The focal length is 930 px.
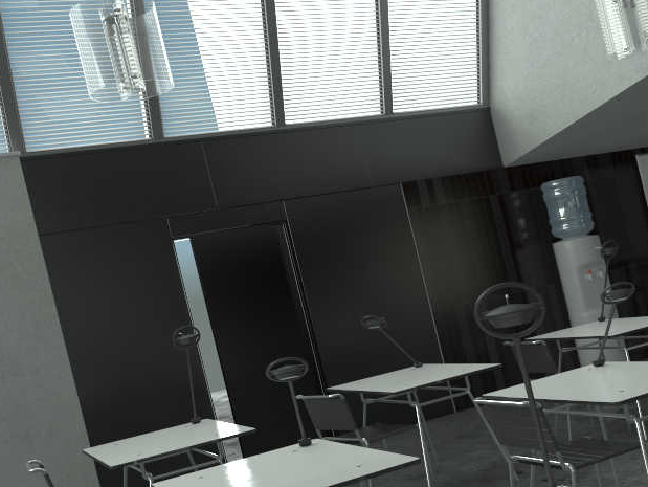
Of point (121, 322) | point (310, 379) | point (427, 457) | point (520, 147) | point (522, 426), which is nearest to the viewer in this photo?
point (522, 426)

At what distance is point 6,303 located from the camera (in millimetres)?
6239

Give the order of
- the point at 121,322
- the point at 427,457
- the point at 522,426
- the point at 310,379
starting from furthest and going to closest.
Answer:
1. the point at 310,379
2. the point at 121,322
3. the point at 427,457
4. the point at 522,426

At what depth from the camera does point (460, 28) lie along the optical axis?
804 cm

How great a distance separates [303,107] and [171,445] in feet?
12.3

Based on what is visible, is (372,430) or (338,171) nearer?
(372,430)

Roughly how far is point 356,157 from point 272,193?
2.66 ft

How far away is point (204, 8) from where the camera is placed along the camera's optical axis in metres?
7.04

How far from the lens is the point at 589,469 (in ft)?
16.3

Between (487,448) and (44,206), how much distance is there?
11.4ft

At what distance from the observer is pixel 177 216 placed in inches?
276

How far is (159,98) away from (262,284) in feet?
5.15

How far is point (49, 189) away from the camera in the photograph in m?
6.65

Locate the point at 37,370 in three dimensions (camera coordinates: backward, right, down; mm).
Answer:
(-6257, -1901, 844)

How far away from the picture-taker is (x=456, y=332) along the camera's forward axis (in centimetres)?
780

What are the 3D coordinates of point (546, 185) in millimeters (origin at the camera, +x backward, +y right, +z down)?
(-8026, 1944, -503)

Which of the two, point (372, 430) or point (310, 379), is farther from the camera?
point (310, 379)

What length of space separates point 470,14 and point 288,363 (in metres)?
3.40

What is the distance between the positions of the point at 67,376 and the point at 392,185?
304 centimetres

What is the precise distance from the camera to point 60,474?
6240 mm

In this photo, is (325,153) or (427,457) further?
(325,153)

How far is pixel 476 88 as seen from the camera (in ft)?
27.0

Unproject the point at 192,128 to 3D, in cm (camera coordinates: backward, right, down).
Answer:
(-717, -100, -87)
